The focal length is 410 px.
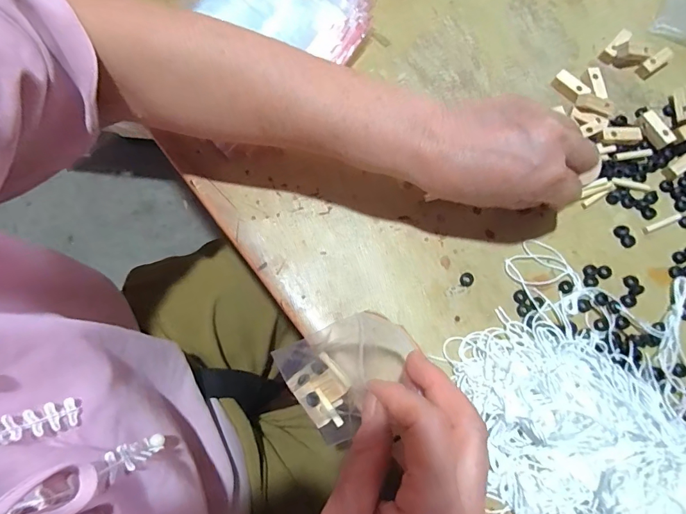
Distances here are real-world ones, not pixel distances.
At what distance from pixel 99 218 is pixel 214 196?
943 mm

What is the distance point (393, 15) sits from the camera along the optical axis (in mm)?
375

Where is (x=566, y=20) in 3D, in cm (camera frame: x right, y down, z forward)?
(20.2, -21.3, 37.0)

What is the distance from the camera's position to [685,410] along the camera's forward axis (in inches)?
10.82

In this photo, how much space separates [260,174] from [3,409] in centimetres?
21.9

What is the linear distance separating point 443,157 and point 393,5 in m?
0.216

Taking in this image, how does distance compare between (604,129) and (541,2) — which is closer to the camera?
(604,129)

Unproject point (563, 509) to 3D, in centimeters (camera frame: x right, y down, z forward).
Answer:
(14.0, 16.0, 26.0)

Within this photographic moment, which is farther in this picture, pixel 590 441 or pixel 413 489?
pixel 590 441

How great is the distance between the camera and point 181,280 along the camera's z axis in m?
0.443

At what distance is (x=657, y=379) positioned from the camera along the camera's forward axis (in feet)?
0.938

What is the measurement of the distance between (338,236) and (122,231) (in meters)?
0.982

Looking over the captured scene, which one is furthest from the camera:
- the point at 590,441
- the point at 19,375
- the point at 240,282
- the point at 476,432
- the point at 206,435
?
the point at 240,282

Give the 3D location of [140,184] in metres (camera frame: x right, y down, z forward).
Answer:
(-0.567, -0.202, 1.151)

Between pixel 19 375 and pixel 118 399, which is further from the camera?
pixel 118 399

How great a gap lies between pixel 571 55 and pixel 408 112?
215mm

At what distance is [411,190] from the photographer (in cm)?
33.1

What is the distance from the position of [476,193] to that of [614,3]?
0.276m

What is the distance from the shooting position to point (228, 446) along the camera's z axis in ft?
1.253

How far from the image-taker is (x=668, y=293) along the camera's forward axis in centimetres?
30.5

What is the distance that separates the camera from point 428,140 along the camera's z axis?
250mm

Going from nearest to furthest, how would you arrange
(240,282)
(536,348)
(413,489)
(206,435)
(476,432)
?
(413,489)
(476,432)
(536,348)
(206,435)
(240,282)

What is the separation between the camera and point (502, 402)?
0.269 meters
